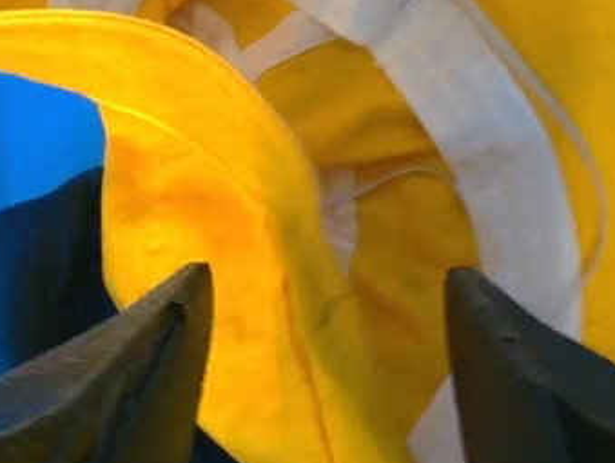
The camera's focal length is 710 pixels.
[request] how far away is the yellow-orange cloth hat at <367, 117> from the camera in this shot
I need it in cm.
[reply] 22.8cm, roughly.
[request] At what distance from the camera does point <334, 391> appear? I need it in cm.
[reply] I'd estimate 15.7cm.
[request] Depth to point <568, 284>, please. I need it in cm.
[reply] Roughly 21.2cm from the viewpoint.
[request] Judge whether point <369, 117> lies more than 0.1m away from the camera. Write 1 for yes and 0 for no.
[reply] 1
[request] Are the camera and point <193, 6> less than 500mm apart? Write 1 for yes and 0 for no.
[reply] 1
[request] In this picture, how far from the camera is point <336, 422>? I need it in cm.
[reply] 15.6cm, roughly.
